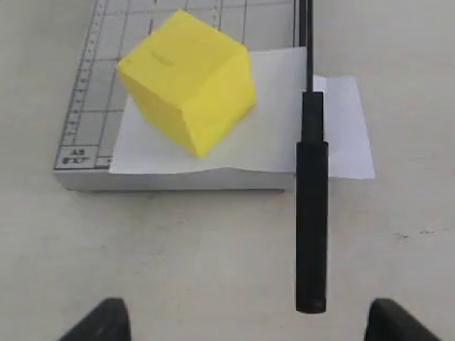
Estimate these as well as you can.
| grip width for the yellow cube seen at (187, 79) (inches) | 3.2 |
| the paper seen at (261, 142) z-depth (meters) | 0.370 |
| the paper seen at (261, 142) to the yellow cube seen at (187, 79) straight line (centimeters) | 7.2 |
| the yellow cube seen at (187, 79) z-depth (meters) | 0.328 |
